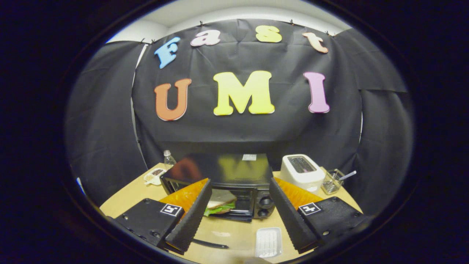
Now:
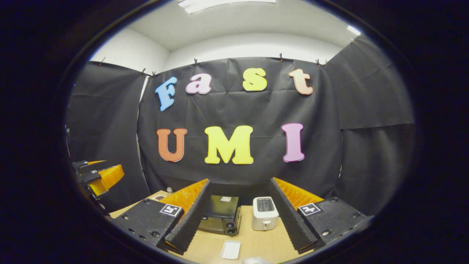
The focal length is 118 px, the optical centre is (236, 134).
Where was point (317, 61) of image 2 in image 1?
[326, 32]
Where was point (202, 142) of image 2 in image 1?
[210, 90]
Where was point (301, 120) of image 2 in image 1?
[321, 72]
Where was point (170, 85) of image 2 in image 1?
[172, 44]
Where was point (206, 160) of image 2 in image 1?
[215, 111]
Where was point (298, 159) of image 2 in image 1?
[324, 110]
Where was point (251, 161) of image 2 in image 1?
[272, 110]
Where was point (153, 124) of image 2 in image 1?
[150, 84]
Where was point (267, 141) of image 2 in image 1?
[289, 88]
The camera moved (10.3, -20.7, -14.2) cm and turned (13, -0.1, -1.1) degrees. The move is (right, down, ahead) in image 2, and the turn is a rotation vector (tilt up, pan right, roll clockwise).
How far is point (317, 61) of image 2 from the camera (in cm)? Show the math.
Same point in image 1: (326, 32)
Lens distortion: too large to triangulate
Depth by eye: about 71.1 cm
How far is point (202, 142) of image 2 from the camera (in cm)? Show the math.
Same point in image 1: (210, 90)
Lens distortion: too large to triangulate
Depth by eye: about 85.2 cm
